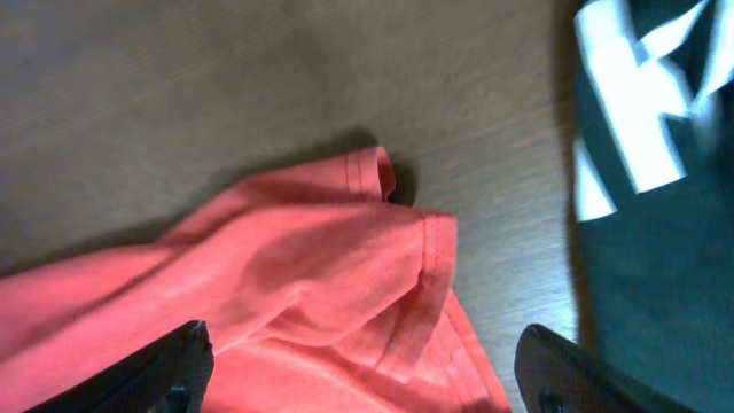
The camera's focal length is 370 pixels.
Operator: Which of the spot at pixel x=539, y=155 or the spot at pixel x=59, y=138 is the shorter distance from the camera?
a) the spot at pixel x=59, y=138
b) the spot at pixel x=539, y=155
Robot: b
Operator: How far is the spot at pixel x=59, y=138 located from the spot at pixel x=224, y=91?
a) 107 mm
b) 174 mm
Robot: a
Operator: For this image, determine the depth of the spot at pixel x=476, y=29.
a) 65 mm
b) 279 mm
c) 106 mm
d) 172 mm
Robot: d
